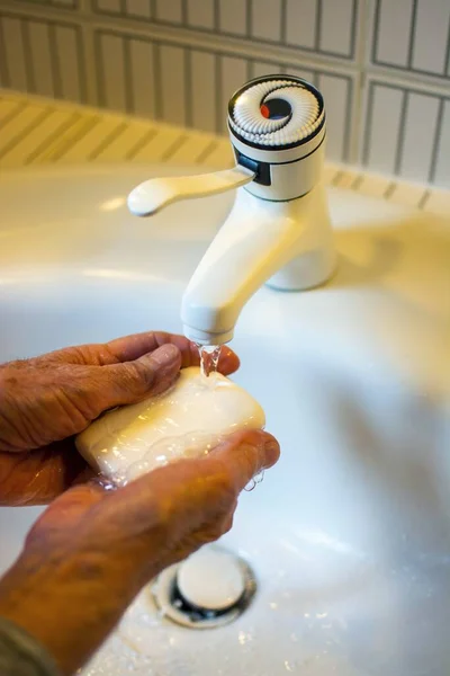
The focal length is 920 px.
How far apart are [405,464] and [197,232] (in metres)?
0.21

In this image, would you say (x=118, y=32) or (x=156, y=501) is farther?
(x=118, y=32)

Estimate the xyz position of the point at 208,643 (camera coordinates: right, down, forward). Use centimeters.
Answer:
(-1, 20, 60)

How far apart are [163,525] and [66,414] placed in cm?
12

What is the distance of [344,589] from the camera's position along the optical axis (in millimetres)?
611

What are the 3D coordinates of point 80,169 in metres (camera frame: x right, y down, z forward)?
(-0.11, -0.13, 0.69)

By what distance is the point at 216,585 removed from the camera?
2.08 feet

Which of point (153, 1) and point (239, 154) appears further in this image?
point (153, 1)

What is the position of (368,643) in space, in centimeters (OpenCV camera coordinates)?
(9, 19, 58)

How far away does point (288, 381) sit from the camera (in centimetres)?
60

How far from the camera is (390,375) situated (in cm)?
55

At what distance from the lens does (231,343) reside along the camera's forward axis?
1.98 ft

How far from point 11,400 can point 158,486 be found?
0.13 meters

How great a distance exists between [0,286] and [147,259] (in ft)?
0.33

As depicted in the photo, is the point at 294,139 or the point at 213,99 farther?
the point at 213,99

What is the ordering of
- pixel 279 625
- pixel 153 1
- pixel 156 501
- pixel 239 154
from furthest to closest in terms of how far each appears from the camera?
1. pixel 153 1
2. pixel 279 625
3. pixel 239 154
4. pixel 156 501

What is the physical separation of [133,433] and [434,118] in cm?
33

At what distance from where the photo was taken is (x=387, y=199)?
694 millimetres

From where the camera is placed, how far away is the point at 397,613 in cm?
59

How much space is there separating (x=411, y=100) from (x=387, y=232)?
0.11 m

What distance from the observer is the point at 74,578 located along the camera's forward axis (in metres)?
0.41

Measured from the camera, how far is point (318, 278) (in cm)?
59

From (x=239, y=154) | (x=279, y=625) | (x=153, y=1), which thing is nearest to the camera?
(x=239, y=154)
